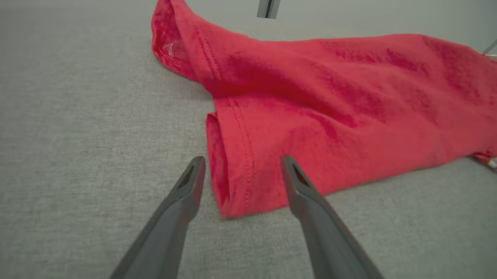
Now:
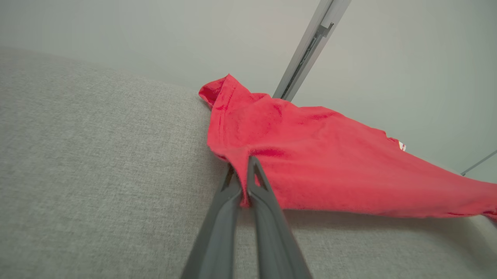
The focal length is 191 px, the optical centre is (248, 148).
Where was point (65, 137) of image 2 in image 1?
[81, 37]
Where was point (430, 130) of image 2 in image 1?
[430, 20]
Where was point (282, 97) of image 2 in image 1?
[266, 15]
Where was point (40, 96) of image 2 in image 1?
[55, 22]
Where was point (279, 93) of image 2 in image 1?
[263, 12]
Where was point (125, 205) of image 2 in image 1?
[132, 61]
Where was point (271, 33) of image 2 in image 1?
out of view
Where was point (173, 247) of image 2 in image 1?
[167, 75]
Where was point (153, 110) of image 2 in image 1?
[139, 18]
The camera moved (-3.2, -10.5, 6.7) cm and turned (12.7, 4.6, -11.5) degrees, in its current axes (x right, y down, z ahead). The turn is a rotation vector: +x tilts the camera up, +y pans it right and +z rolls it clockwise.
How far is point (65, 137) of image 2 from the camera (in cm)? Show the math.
Match in image 1: (81, 37)
Lens distortion: too large to triangulate
Estimated depth ≈ 14.6 cm
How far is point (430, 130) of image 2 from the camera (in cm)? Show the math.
Match in image 1: (430, 20)
Lens distortion: too large to triangulate
Estimated depth ≈ 72.1 cm
